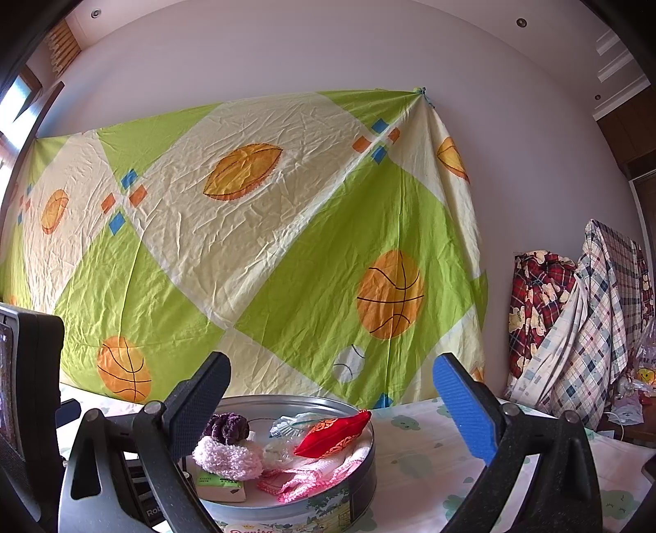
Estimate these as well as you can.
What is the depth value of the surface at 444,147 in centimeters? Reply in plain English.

It's 51 centimetres away.

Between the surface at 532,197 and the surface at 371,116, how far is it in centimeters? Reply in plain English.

I get 57 centimetres.

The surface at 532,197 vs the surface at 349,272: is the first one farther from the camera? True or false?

true

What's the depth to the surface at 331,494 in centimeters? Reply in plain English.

14 centimetres or so.

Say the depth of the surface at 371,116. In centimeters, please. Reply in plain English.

Approximately 49 centimetres.

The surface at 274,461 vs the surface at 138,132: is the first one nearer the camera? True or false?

true

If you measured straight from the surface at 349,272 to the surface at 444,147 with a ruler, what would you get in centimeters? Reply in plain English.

Straight line: 40 centimetres.

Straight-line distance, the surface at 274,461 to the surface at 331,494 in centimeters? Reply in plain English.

9 centimetres

